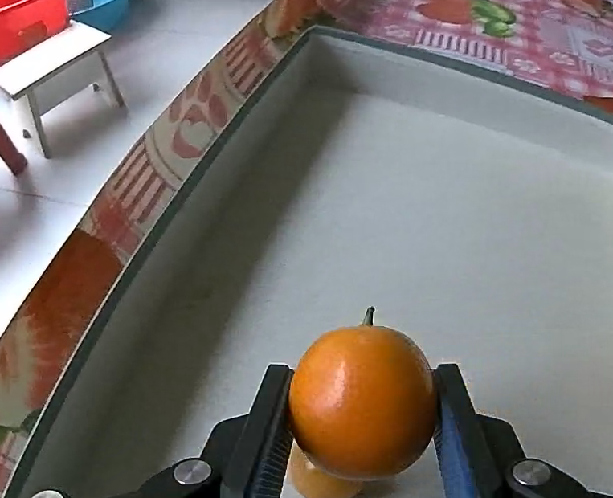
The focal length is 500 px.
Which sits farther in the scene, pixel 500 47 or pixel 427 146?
pixel 500 47

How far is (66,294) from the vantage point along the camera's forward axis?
16.6 centimetres

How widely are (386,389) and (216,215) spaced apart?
0.131 meters

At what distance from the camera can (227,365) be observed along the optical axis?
17.2 cm

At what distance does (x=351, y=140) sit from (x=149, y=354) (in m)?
0.144

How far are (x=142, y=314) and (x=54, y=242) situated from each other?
88.4 cm

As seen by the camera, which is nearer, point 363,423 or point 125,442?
point 363,423

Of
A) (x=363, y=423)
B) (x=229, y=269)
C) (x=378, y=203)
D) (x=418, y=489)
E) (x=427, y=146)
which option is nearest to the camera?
(x=363, y=423)

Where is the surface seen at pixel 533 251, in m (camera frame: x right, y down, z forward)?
(0.102, 0.001, 0.207)

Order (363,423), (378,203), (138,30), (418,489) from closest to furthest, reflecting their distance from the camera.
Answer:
(363,423) → (418,489) → (378,203) → (138,30)

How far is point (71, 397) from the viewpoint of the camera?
0.134 m

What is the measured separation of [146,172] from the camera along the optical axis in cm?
20.2

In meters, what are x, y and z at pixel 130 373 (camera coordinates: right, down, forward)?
(-0.064, 0.044, 0.166)

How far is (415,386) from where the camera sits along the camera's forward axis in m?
0.100

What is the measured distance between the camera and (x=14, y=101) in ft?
3.153

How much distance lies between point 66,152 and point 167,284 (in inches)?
41.99

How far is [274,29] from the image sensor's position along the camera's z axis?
284 millimetres

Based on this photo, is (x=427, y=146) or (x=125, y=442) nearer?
(x=125, y=442)

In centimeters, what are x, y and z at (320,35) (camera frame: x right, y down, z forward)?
(0.5, -11.7, 25.6)

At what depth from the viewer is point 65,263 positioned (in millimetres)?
164

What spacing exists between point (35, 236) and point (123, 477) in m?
0.942

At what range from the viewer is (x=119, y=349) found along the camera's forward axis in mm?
158

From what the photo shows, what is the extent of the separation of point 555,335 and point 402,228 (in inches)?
3.15
